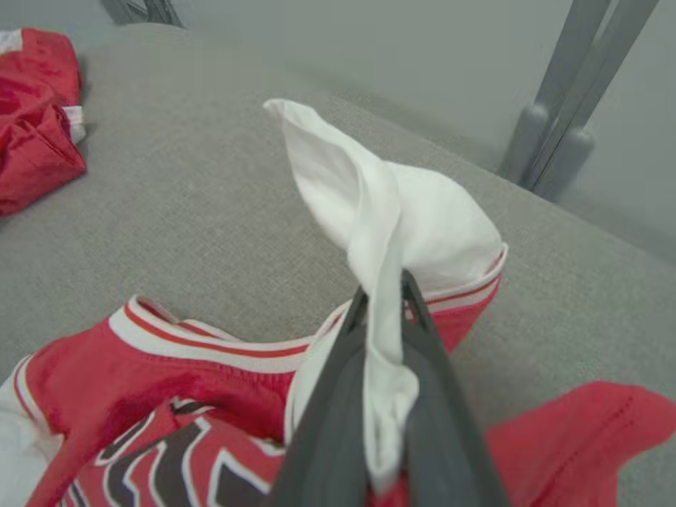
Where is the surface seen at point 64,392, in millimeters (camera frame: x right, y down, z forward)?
(-147, 75, 199)

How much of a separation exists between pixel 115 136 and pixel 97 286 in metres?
0.15

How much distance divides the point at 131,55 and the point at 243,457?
459 millimetres

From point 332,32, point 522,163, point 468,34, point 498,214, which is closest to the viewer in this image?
point 498,214

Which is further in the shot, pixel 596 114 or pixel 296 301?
pixel 596 114

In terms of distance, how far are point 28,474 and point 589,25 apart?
592 mm

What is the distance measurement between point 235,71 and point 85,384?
1.028ft

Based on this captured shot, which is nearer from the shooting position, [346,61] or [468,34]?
[468,34]

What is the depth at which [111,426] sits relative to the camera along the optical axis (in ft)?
0.54

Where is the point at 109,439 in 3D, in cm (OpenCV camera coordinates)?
(-10.2, 8.3, 16.3)

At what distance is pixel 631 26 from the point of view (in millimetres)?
316

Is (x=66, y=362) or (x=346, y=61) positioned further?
(x=346, y=61)

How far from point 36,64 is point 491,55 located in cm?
51.9

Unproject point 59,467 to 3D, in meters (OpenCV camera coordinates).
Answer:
(-0.120, 0.093, 0.157)

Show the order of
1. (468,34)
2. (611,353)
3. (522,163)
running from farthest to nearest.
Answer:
(522,163)
(468,34)
(611,353)

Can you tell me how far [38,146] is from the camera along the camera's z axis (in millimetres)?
281

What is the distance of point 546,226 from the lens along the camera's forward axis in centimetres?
24.1

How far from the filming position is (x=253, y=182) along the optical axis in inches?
10.97

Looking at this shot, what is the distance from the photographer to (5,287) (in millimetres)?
265

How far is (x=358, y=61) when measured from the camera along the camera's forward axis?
63.4 centimetres

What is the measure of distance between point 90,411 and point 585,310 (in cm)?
27.5

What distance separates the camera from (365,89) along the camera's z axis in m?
0.68

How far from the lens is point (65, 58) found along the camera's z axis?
36.8 centimetres
